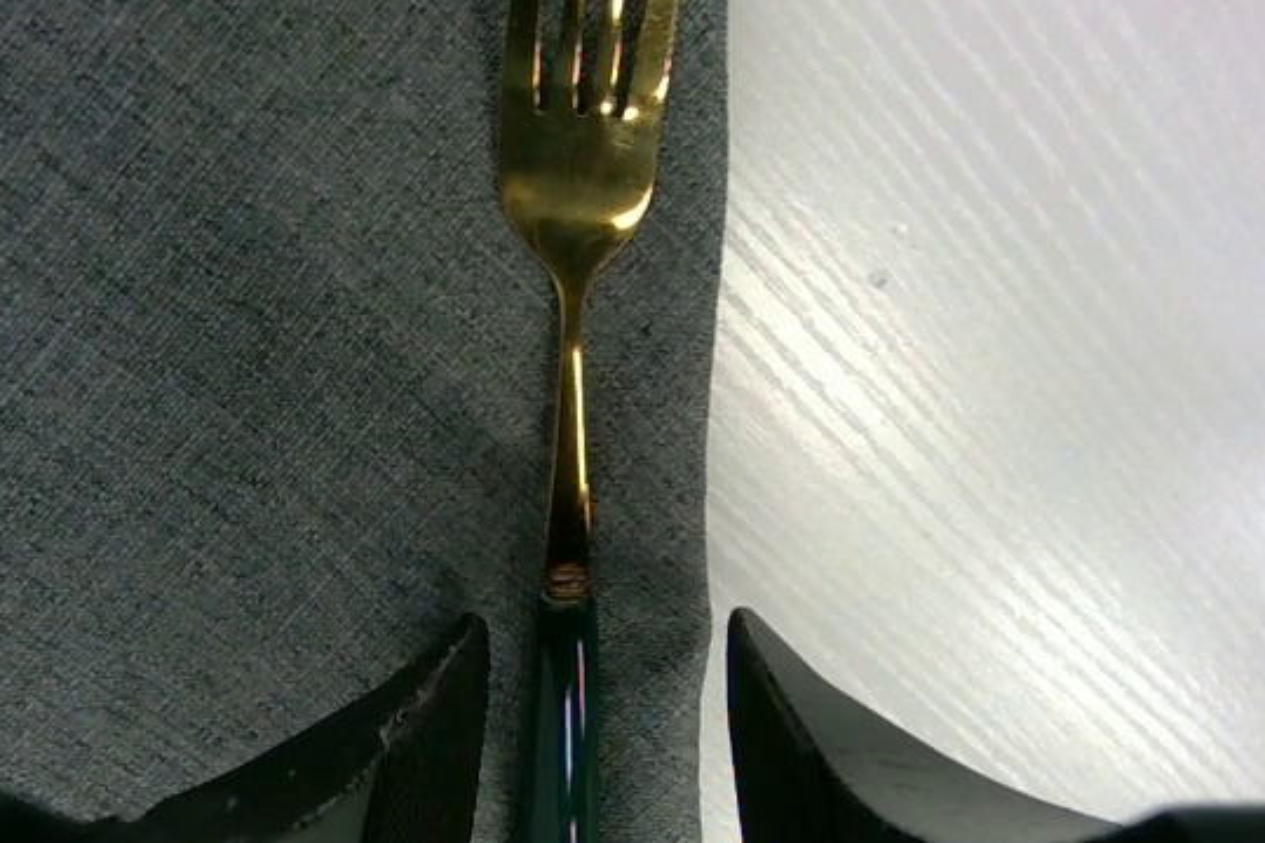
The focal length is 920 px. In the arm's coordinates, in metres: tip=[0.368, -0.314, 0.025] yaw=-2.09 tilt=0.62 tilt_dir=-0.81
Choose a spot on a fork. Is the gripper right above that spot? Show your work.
Fork: pixel (583, 116)
Going straight down, the gripper lands at: (592, 609)
Offset right in the image: about 0.000 m
Offset up in the image: about 0.077 m
Image right, in the arm's axes = (cos(yaw), sin(yaw)) = (cos(-2.09), sin(-2.09)) = (-0.496, -0.868)
Image up, in the arm's axes = (-sin(yaw), cos(yaw)) = (0.868, -0.496)
Move = offset right * image right + offset up * image up = 0.000 * (-0.496, -0.868) + 0.077 * (0.868, -0.496) = (0.067, -0.038) m
Target = tip + move = (0.368, -0.314) + (0.067, -0.038) = (0.435, -0.352) m
Length of the move = sqrt(0.067^2 + (-0.038)^2) = 0.077 m
Lined up (within 0.02 m)? 0.077 >= 0.02, so no
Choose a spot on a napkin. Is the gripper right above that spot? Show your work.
Napkin: pixel (203, 383)
Going straight down, the gripper lands at: (592, 609)
Offset right in the image: about -0.057 m
Offset up in the image: about 0.040 m
Image right, in the arm's axes = (cos(yaw), sin(yaw)) = (cos(-2.09), sin(-2.09)) = (-0.496, -0.868)
Image up, in the arm's axes = (-sin(yaw), cos(yaw)) = (0.868, -0.496)
Move = offset right * image right + offset up * image up = -0.057 * (-0.496, -0.868) + 0.040 * (0.868, -0.496) = (0.063, 0.030) m
Target = tip + move = (0.368, -0.314) + (0.063, 0.030) = (0.431, -0.284) m
Length of the move = sqrt(0.063^2 + 0.030^2) = 0.070 m
Lined up (within 0.02 m)? 0.070 >= 0.02, so no
